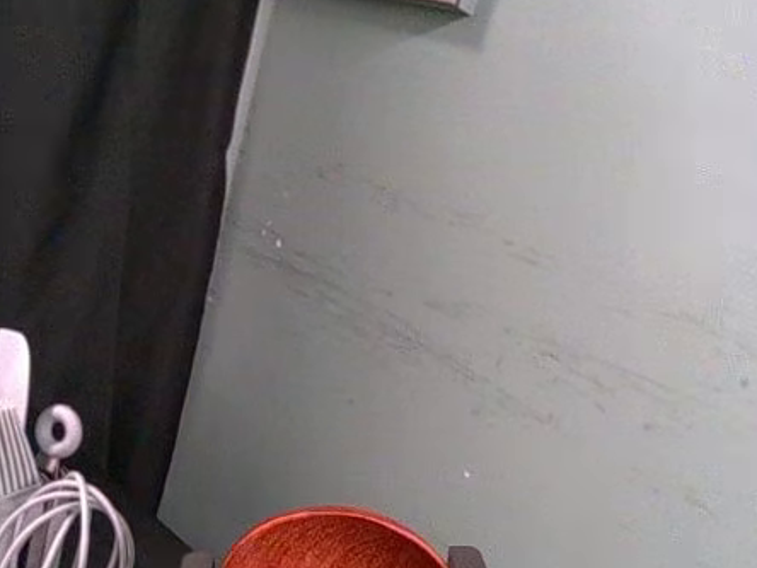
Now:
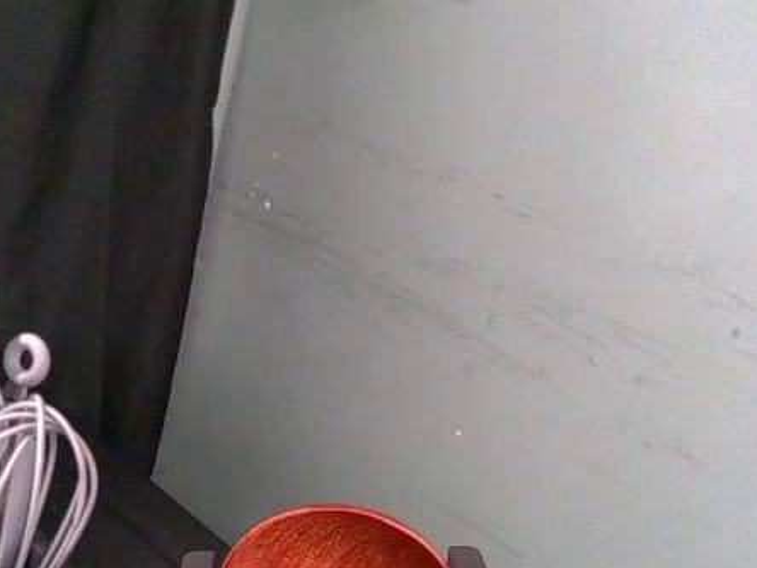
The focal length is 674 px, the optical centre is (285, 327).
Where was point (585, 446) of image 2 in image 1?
[594, 491]
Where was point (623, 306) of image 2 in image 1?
[632, 354]
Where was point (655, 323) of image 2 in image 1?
[664, 372]
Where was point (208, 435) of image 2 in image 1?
[216, 469]
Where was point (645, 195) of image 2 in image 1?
[654, 246]
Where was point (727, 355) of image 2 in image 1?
[735, 406]
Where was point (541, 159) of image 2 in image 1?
[551, 208]
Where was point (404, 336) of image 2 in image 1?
[414, 377]
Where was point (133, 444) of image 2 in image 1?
[141, 476]
